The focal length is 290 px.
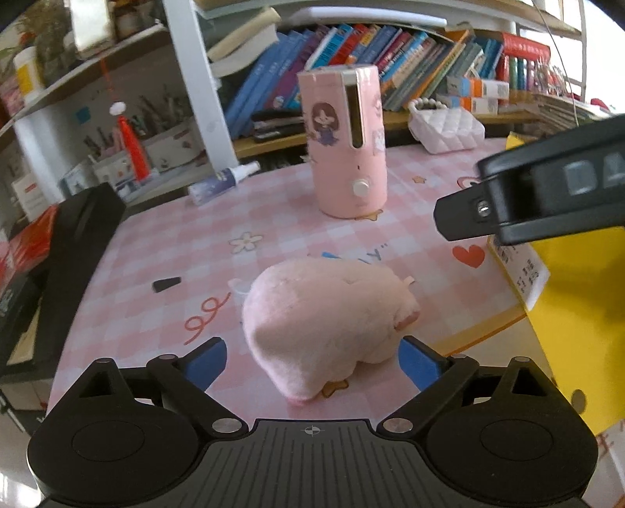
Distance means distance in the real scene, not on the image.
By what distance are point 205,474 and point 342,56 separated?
1.880 feet

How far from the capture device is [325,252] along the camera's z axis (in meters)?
0.286

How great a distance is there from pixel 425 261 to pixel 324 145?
14.8 cm

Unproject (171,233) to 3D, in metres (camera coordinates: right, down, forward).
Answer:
(-0.196, -0.051, 0.366)

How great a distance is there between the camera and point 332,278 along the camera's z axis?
160mm

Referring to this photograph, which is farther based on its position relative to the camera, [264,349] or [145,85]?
[145,85]

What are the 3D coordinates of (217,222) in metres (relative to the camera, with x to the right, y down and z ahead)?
(-0.124, -0.061, 0.361)

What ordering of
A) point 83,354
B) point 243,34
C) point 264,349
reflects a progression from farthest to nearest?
point 243,34
point 83,354
point 264,349

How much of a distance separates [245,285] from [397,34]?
1.719 ft

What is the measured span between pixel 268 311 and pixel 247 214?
0.238 m

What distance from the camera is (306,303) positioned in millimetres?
150

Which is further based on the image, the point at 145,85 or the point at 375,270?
the point at 145,85

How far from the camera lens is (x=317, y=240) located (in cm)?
30.1

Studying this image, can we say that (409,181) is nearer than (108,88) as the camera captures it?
Yes

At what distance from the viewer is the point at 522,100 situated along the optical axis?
520 millimetres

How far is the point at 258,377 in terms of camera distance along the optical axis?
0.650 feet

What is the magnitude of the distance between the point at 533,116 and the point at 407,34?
1.181 feet

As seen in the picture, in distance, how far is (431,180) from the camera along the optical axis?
36.4 centimetres

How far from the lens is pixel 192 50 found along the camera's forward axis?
0.987ft

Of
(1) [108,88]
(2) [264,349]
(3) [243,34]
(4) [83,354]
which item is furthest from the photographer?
(1) [108,88]

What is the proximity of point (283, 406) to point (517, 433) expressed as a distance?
15.8 cm

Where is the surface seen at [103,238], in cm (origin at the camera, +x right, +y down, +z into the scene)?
(-33.8, -5.0, 37.9)

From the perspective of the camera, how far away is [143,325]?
0.250 m
